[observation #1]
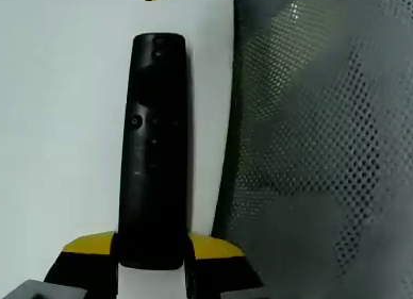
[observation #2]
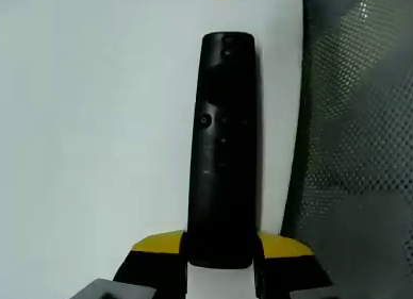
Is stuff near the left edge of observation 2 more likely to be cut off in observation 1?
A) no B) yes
B) yes
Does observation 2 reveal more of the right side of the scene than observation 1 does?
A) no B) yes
A) no
